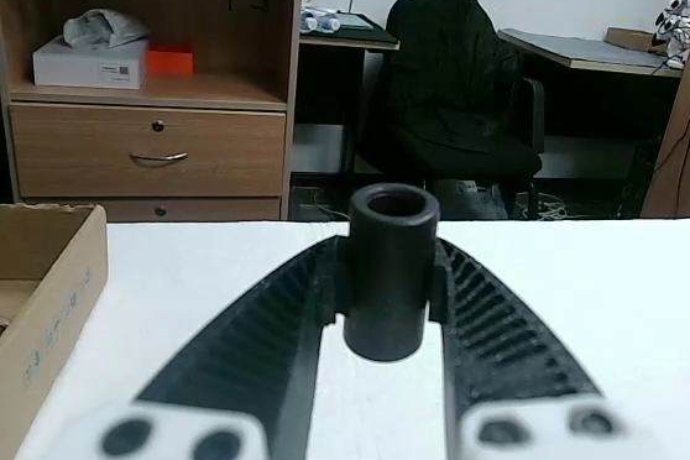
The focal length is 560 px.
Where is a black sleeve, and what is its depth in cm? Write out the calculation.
Position in the image: (392, 270)
Endpoints: (388, 362), (395, 184)
Size in pixels = √((395 - 388)² + (362 - 184)²) = 178 px
True size ≈ 4.2 cm
Distance from the camera = focal length × true size / size in pixels = 560 × 4.2 / 178 = 13.2 cm
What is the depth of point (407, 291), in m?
0.126
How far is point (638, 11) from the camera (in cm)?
230.6
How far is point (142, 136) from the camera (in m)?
1.131
